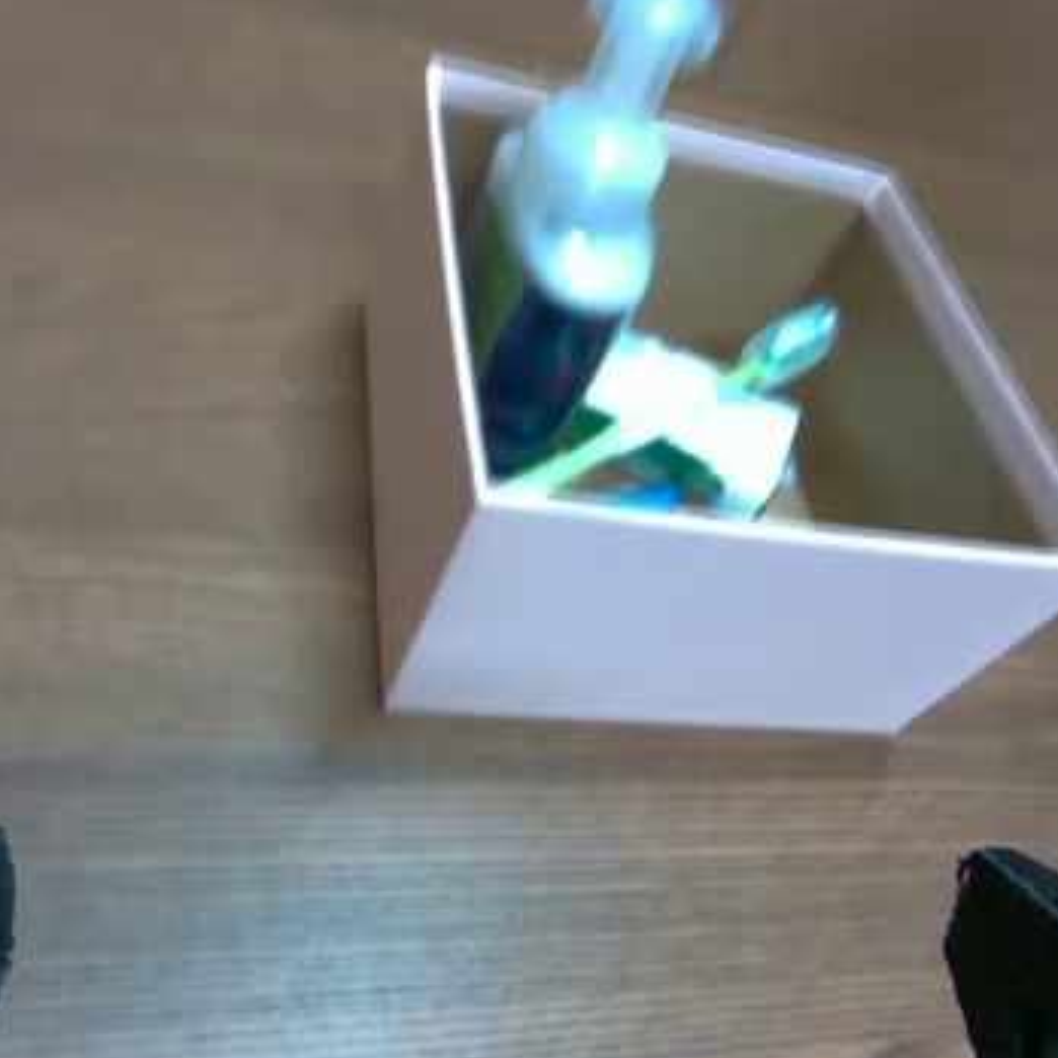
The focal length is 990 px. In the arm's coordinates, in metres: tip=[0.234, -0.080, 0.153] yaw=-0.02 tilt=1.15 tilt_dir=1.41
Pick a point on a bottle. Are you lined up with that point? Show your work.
Bottle: at (557, 259)
Going straight down, the gripper lands: below the image
Gap right in the image ~ 0.045 m
Gap up in the image ~ 0.207 m
Image right, in the arm's axes = (cos(yaw), sin(yaw)) = (cos(-0.02), sin(-0.02)) = (1.000, -0.020)
Image up, in the arm's axes = (-sin(yaw), cos(yaw)) = (0.020, 1.000)
Move = gap right * image right + gap up * image up = 0.045 * (1.000, -0.020) + 0.207 * (0.020, 1.000) = (0.049, 0.206) m
Goal = tip + move = (0.234, -0.080) + (0.049, 0.206) = (0.283, 0.126) m
Distance to move = sqrt(0.049**2 + 0.206**2) = 0.212 m
Lined up (within 0.02 m)? 0.212 >= 0.02, so no
